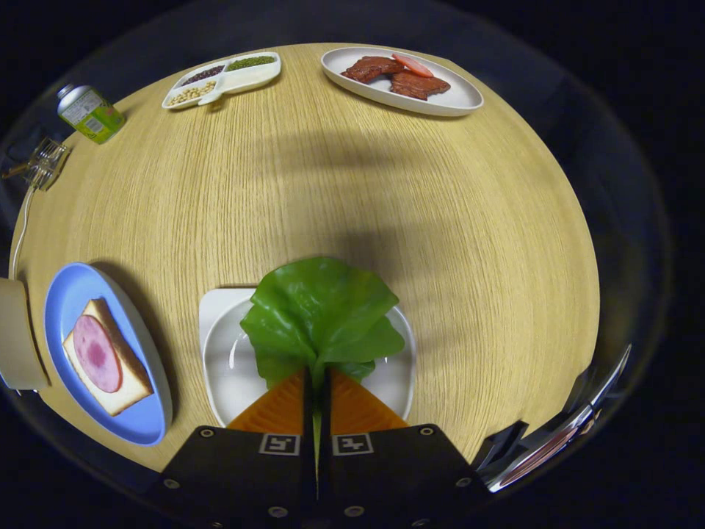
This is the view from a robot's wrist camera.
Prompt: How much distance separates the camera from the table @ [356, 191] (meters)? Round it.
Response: 0.17 m

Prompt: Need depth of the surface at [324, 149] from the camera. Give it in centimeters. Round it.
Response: 18 cm

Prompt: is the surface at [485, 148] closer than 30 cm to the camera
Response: yes

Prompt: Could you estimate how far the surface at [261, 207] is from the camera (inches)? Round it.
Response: 7 in

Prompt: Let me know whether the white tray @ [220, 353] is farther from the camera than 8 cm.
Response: yes

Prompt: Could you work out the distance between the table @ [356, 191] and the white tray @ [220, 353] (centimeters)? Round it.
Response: 17 cm

